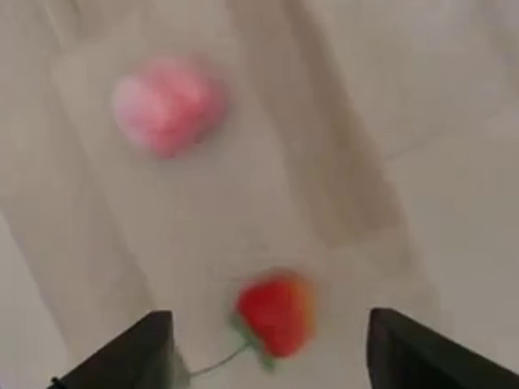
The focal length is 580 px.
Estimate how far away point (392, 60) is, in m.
0.176
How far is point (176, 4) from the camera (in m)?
0.193
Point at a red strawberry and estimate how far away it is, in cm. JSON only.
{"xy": [272, 319], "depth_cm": 19.2}
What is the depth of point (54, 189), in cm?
22.3
